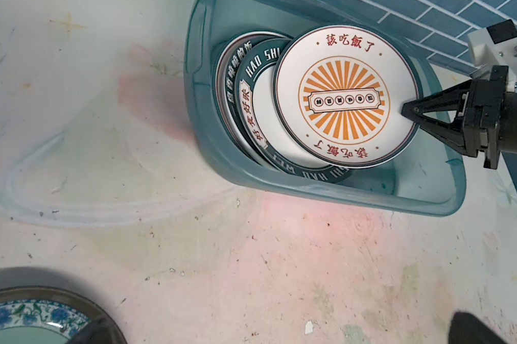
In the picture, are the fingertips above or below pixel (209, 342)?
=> In the picture, the fingertips are above pixel (209, 342).
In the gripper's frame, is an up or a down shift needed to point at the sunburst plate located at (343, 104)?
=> It's down.
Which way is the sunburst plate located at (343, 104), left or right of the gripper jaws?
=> Looks like right.
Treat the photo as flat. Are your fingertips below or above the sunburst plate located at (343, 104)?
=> In the photo, the fingertips are below the sunburst plate located at (343, 104).
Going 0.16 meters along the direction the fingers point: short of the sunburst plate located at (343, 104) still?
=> yes
